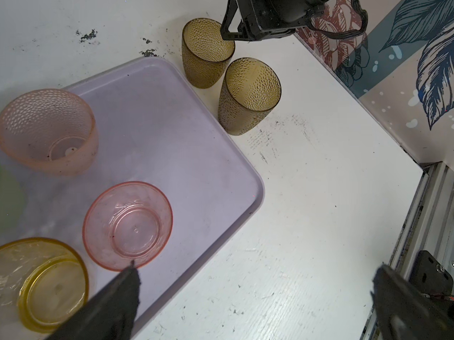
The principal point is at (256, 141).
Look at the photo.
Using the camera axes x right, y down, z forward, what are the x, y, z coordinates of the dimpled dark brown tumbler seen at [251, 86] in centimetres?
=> (-0.7, -7.3, 36.8)
